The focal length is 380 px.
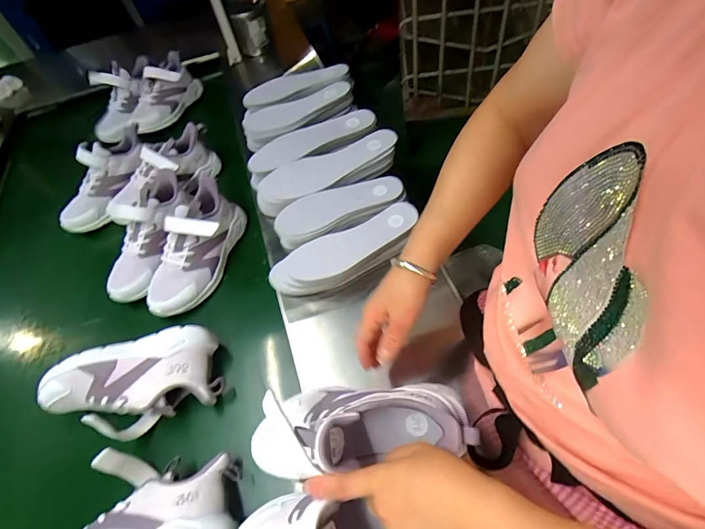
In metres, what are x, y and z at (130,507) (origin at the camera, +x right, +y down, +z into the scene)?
(-0.234, 0.256, 0.397)

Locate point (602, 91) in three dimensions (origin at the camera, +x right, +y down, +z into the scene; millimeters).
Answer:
(136, -94, 205)

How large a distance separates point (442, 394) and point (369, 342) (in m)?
0.089

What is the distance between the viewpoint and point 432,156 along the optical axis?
5.905 ft

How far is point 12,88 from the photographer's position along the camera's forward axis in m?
1.062

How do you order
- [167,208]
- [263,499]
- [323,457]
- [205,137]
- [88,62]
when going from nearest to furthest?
[323,457] < [263,499] < [167,208] < [205,137] < [88,62]

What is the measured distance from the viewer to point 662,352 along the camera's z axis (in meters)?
0.167

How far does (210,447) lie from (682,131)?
542 mm

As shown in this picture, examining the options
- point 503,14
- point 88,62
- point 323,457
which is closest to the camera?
point 323,457

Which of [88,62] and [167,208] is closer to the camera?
[167,208]

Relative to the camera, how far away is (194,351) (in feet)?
1.587

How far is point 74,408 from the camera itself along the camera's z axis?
489 mm

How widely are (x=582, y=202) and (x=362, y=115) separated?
0.546m

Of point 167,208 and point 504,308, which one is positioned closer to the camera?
point 504,308

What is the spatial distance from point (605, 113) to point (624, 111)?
1.2cm

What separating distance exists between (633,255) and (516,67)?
229 millimetres

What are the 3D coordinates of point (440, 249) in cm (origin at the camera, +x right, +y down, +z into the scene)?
(9.1, -1.5, 38.7)

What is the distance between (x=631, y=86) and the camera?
0.189m

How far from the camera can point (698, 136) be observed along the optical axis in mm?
156

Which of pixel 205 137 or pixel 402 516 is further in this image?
pixel 205 137

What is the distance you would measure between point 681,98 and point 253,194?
621 millimetres

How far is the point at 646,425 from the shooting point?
17.3 centimetres

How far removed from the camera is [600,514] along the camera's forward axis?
318 millimetres
